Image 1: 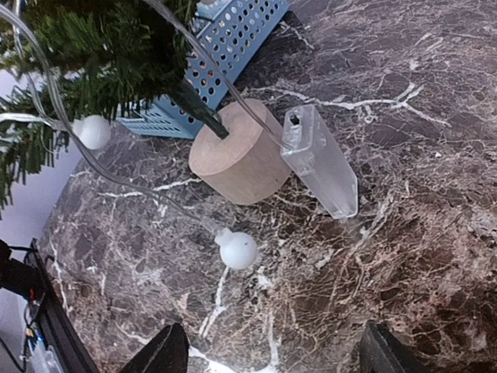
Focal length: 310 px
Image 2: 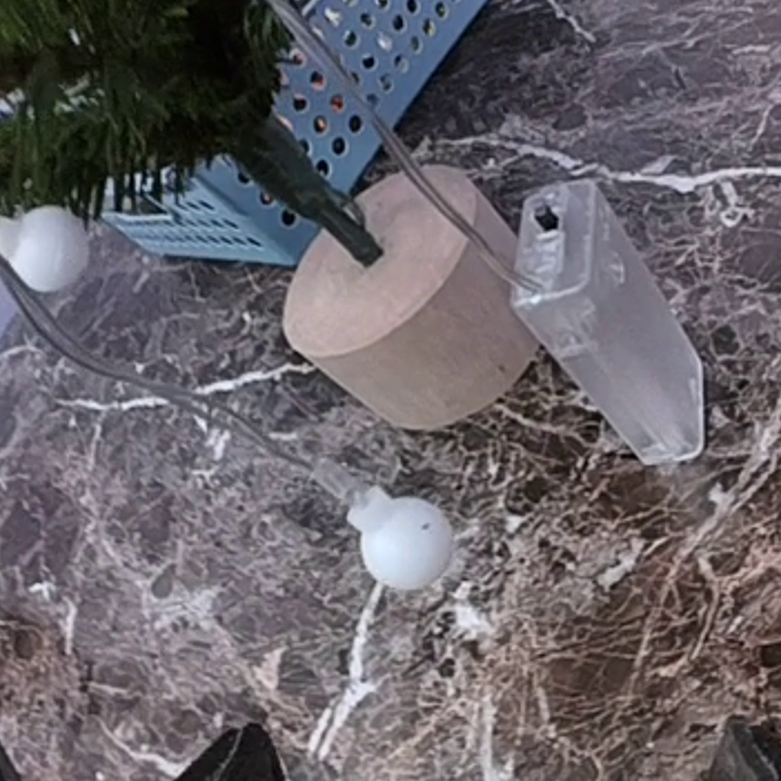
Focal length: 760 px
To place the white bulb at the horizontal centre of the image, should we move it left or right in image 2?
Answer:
right
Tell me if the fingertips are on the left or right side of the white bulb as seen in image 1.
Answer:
right
